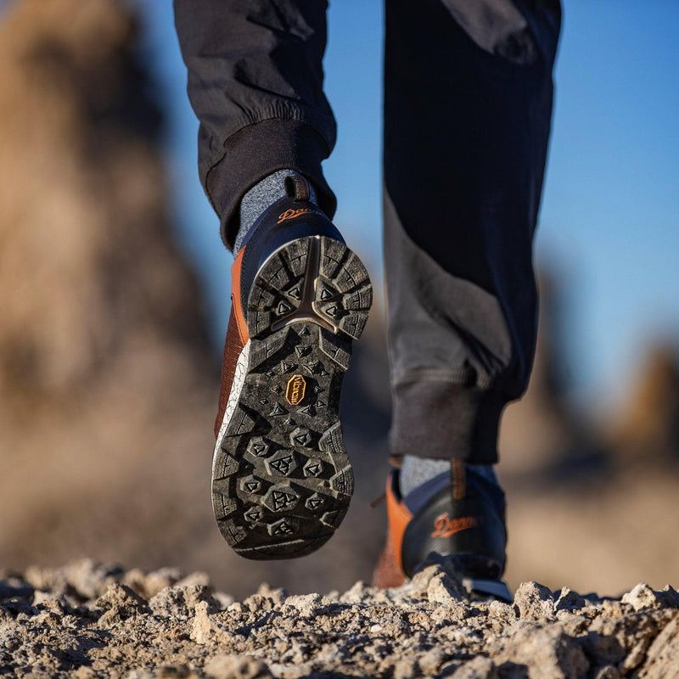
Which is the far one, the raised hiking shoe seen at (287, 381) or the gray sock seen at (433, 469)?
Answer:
The gray sock
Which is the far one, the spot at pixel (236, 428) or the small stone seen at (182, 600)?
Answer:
The small stone seen at (182, 600)
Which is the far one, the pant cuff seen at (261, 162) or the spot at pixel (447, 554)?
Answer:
The spot at pixel (447, 554)
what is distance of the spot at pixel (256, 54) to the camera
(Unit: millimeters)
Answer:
Roughly 913 millimeters
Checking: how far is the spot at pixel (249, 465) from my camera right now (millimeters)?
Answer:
Roughly 900 millimeters
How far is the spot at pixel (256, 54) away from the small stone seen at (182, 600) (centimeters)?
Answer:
Roughly 47 centimeters
